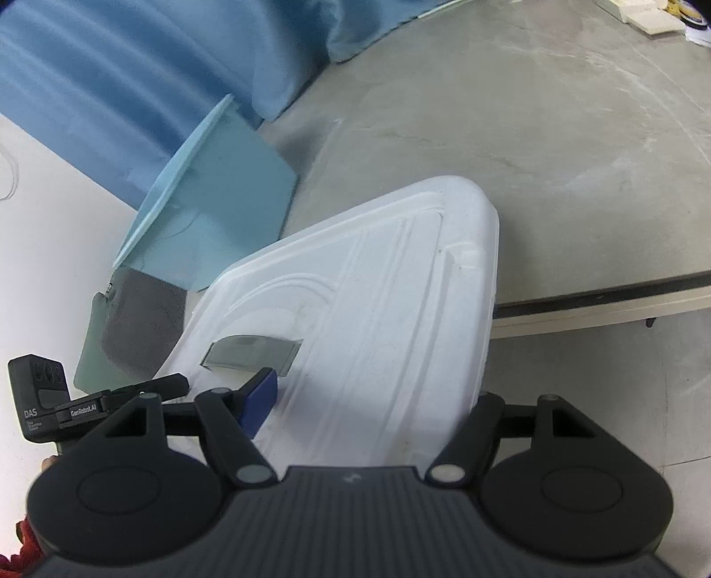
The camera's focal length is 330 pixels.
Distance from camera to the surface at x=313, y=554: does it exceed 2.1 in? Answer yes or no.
no
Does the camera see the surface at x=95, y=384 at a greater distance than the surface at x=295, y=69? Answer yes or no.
yes
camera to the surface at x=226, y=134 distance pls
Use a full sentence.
The surface at x=226, y=134 has a depth from the camera of 14.6 in.
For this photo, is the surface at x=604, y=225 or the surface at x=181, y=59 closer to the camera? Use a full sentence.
Measured from the camera, the closer of the surface at x=604, y=225 and the surface at x=181, y=59 is the surface at x=604, y=225.
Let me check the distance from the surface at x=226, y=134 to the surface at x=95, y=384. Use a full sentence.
The surface at x=226, y=134 and the surface at x=95, y=384 are 63.6 in apart.
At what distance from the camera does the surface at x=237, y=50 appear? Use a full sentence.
From the viewpoint of this photo, the surface at x=237, y=50 is 25.7 in away.
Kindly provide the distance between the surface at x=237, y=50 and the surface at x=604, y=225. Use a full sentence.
Taking depth into account, the surface at x=237, y=50 and the surface at x=604, y=225 are 36.0 in apart.
